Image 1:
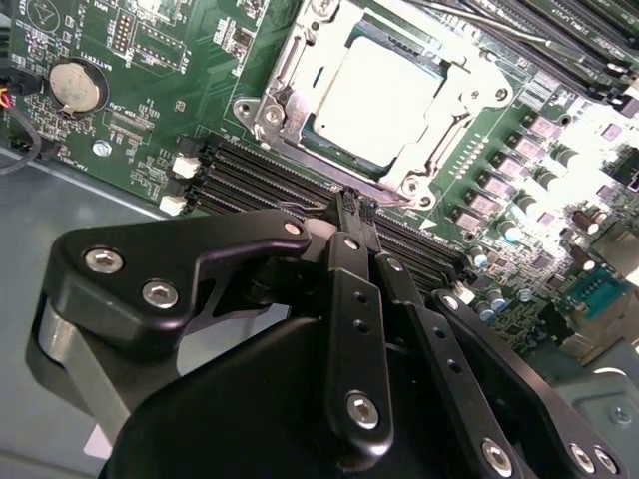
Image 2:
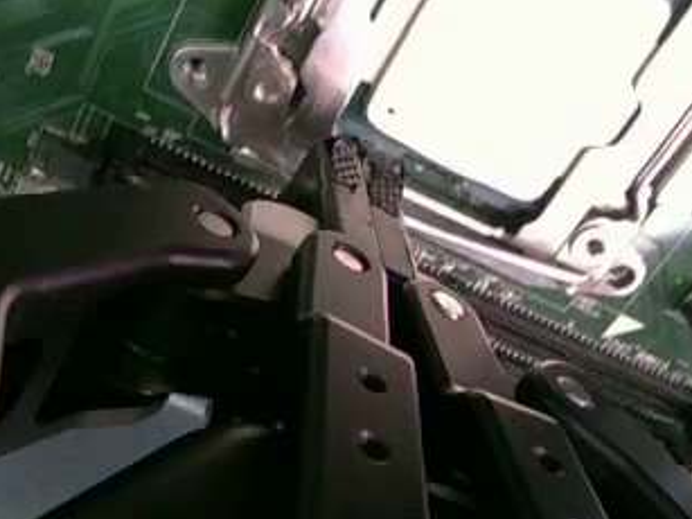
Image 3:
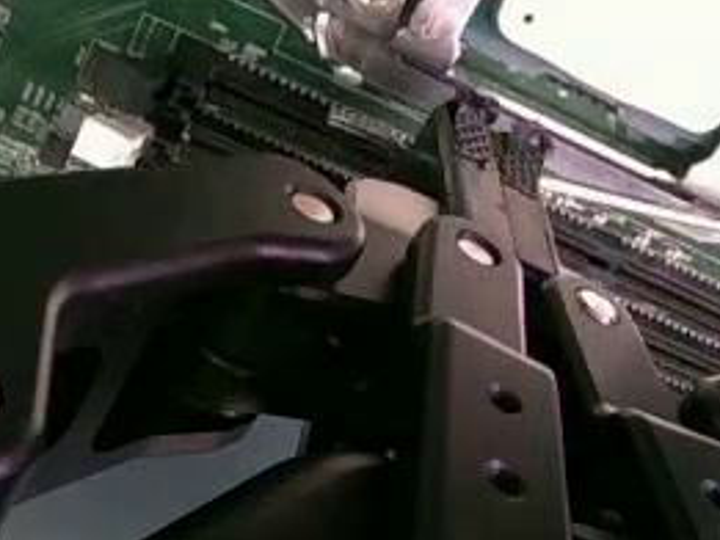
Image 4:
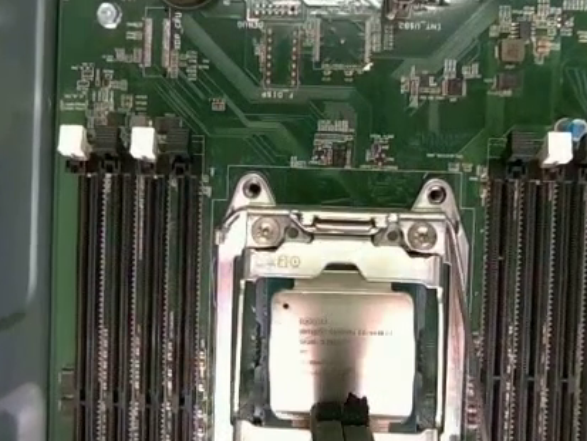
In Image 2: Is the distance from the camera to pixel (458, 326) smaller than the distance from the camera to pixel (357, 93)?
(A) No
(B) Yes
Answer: B
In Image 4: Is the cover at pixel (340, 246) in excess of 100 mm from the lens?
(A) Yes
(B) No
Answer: A
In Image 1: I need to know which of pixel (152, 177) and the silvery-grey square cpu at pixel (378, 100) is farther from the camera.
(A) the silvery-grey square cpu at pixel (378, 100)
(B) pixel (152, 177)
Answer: B
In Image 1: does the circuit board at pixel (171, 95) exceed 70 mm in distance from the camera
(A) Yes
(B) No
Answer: A
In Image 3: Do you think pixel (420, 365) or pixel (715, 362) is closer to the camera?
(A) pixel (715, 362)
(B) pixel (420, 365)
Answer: B
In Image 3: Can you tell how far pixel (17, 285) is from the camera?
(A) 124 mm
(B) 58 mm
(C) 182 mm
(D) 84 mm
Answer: D
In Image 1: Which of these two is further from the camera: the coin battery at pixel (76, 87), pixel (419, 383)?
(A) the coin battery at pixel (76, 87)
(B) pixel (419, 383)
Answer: A
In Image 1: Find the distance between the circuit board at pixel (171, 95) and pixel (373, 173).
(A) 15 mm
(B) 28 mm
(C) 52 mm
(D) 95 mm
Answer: D
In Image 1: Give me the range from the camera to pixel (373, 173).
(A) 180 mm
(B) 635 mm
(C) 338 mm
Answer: A
